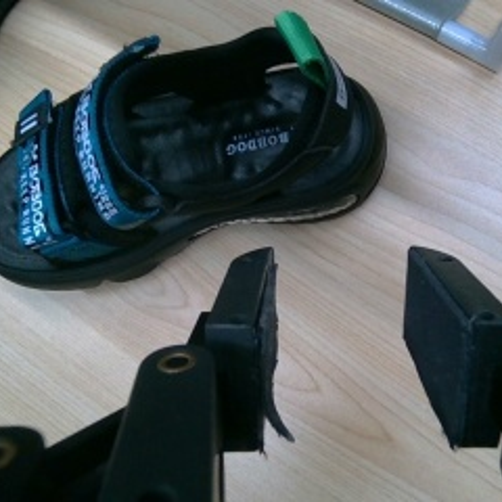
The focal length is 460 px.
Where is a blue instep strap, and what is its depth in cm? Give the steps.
Location: (44, 237)
Endpoints: (17, 124), (72, 260)
Apparent span = √((72 - 17)² + (260 - 124)²) = 147 px
Real span ≈ 5.9 cm
Distance from the camera = focal length × real span / apparent span = 460 × 5.9 / 147 = 18.5 cm
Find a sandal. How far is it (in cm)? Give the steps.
Location: (212, 137)
Endpoints: (134, 42), (194, 238)
Apparent span = √((194 - 134)² + (238 - 42)²) = 205 px
Real span ≈ 8.4 cm
Distance from the camera = focal length × real span / apparent span = 460 × 8.4 / 205 = 18.8 cm
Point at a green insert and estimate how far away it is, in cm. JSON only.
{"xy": [291, 26], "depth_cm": 13.2}
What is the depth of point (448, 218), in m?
0.220
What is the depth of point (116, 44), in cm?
24.7
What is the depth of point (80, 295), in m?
0.228
